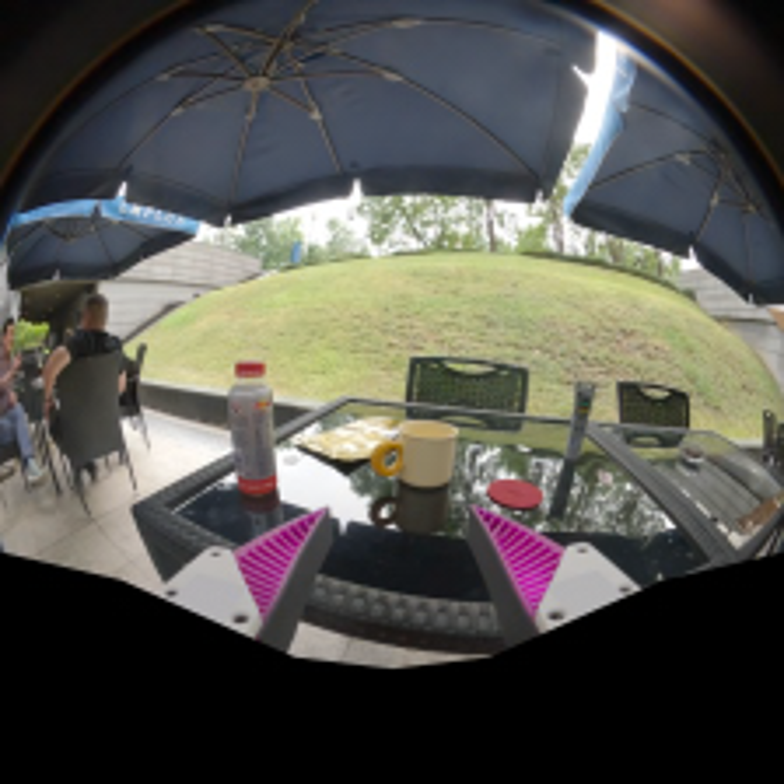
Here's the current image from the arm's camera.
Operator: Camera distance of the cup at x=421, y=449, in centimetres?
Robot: about 41.5 centimetres
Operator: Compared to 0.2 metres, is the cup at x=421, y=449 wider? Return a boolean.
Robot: false
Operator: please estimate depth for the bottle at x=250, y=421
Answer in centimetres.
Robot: about 34.5 centimetres
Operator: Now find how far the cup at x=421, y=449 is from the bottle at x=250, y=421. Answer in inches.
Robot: about 9.0 inches
